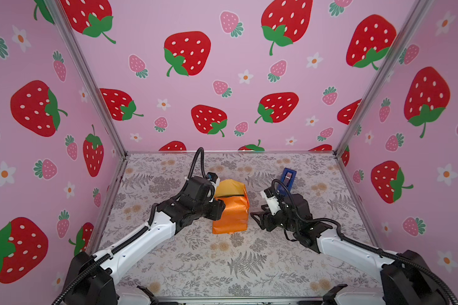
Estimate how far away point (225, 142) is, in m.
1.23
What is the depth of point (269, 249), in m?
0.90
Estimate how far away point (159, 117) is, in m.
1.11
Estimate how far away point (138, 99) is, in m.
1.03
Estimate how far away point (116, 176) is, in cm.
119.6
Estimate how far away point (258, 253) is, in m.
0.89
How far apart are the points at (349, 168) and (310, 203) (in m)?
0.36
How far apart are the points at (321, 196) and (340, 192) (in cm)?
10.7
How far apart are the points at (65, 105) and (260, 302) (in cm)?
96.2
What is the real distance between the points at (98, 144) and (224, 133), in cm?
60.9
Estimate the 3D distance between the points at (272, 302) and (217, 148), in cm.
78.1
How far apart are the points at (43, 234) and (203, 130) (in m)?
0.78
